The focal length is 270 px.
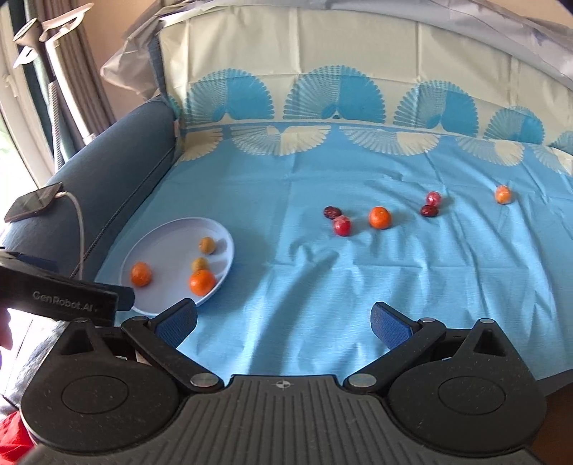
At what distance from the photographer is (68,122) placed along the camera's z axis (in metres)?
0.678

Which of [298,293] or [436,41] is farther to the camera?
[436,41]

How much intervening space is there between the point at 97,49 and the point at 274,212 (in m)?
1.102

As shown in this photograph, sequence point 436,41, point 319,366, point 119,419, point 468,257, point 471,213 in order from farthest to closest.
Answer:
point 436,41 > point 471,213 > point 468,257 > point 319,366 > point 119,419

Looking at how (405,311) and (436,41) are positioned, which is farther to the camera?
(436,41)

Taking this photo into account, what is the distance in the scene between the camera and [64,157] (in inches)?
27.60

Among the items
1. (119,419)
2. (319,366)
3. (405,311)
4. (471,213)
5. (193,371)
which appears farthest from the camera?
(471,213)

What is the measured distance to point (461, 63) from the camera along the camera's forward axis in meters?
0.496

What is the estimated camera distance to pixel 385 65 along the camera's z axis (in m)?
0.559

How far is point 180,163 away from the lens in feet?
2.172

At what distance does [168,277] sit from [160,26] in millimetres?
739

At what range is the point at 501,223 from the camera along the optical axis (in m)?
0.387

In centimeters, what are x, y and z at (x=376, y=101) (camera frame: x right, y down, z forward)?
(24.6, -37.4, 62.4)

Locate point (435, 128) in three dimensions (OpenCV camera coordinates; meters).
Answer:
(0.430, -0.318, 0.629)

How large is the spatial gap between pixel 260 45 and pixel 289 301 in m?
0.640

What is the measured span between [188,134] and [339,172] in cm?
47.1

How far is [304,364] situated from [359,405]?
0.263 metres

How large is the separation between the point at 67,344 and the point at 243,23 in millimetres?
777

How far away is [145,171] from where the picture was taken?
579 millimetres

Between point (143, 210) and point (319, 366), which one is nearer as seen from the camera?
point (319, 366)

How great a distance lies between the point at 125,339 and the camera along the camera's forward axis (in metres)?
0.077

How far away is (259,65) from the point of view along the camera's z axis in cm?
60.5

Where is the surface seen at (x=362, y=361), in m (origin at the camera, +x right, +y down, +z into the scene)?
(0.090, 0.140, 0.275)
